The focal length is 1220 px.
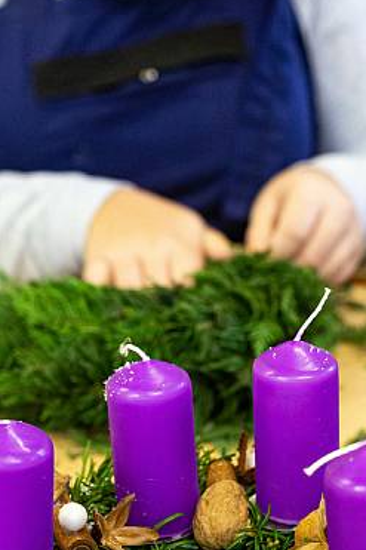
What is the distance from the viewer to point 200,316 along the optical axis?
81cm

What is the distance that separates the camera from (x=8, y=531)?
0.47 meters

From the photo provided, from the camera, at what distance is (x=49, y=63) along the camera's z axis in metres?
1.26

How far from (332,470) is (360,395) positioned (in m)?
0.39

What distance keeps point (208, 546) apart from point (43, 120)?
0.81 metres

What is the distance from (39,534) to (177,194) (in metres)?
0.86

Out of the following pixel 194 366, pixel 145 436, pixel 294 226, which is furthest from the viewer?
pixel 294 226

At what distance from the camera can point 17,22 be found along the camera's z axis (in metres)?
1.28

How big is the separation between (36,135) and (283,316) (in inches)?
21.1

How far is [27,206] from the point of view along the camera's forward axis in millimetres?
1089

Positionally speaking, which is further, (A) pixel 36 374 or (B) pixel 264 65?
(B) pixel 264 65

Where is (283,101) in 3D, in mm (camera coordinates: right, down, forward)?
(108, -184, 1316)

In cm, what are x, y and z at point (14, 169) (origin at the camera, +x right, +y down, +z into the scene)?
(-18, -11, 131)

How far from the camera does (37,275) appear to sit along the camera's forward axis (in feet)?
3.56

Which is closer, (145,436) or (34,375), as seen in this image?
(145,436)

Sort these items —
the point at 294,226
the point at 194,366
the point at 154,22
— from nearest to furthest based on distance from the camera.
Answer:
1. the point at 194,366
2. the point at 294,226
3. the point at 154,22

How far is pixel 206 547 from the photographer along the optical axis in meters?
0.52

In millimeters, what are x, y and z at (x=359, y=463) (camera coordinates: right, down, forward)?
(64, 68, 437)

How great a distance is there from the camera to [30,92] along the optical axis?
1.27 m

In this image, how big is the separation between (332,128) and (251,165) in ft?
0.39

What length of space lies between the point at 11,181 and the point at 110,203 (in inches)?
4.9

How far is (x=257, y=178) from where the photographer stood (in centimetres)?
132

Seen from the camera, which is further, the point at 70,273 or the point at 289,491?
the point at 70,273
